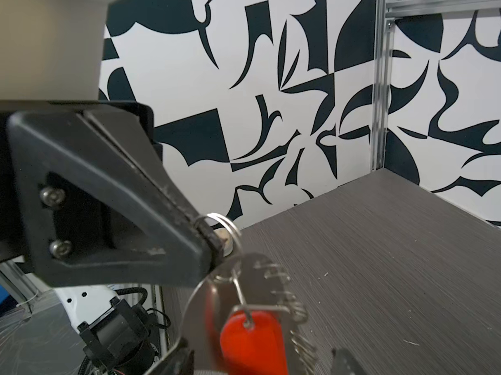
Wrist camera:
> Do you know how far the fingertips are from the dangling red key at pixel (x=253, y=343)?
0.4 in
